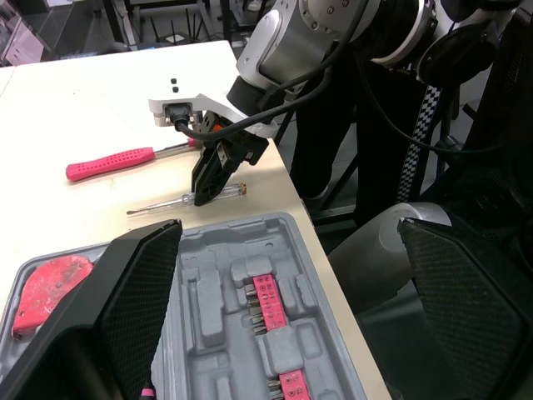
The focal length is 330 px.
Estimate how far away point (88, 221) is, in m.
0.339
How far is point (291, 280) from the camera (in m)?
0.272
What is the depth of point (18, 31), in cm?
85.7
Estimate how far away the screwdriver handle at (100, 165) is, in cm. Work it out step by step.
Actual size ≈ 10.3 cm
Edge pixels: (66, 174), (154, 153)
Apparent size = √((154 - 66)² + (174 - 153)²) = 90 px
Depth = focal length · actual size / apparent size = 330 · 10.3 / 90 = 37.8 cm
